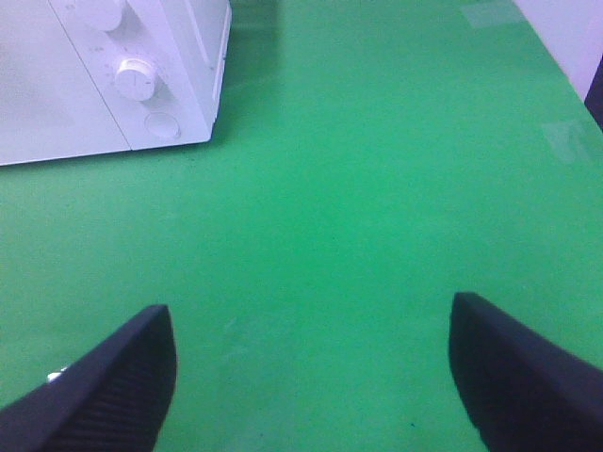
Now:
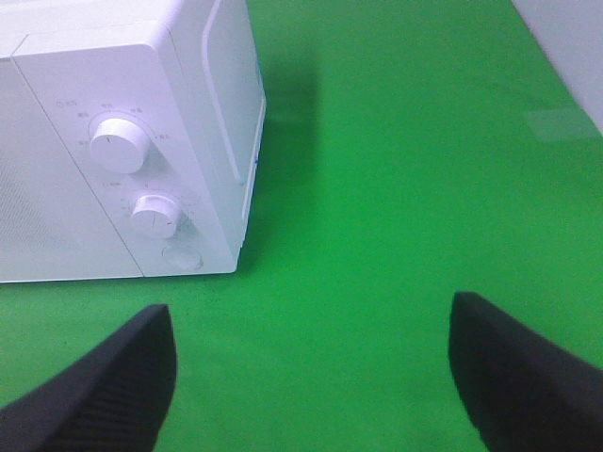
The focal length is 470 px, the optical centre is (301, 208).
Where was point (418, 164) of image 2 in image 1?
[369, 54]
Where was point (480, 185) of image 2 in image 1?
[422, 66]
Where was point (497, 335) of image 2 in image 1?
on the gripper
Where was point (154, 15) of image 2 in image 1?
out of view
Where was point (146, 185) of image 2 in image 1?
[126, 49]
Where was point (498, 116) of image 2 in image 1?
[440, 12]
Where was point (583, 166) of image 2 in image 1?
[510, 45]
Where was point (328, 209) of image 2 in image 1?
[290, 93]
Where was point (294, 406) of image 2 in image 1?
[265, 227]
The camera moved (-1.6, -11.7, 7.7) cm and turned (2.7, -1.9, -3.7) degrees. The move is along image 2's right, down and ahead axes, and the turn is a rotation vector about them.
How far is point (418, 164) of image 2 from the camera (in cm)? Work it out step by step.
Same point in image 1: (369, 54)
Lens distortion: small
With the camera's turn undone = (369, 54) rotated by (-2.7, 1.9, 3.7) degrees = (393, 83)
Parallax in y = 83 - 164 = -81 px
Pixels from centre = 83 - 208 = -125 px
Depth = (focal length * move down - pixels from centre * move ahead) / parallax = (470 * (-11.7) - (-125) * 7.7) / (-81) = (-5499 - (-962.5)) / (-81) = -4536.5 / (-81) = 56.0 cm
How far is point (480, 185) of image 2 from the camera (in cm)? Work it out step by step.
Same point in image 1: (422, 66)
Lens distortion: small
With the camera's turn undone = (422, 66) rotated by (-2.7, 1.9, 3.7) degrees = (445, 97)
Parallax in y = 97 - 185 = -88 px
Pixels from centre = 97 - 208 = -111 px
Depth = (focal length * move down - pixels from centre * move ahead) / parallax = (470 * (-11.7) - (-111) * 7.7) / (-88) = (-5499 - (-854.7)) / (-88) = -4644.3 / (-88) = 52.8 cm
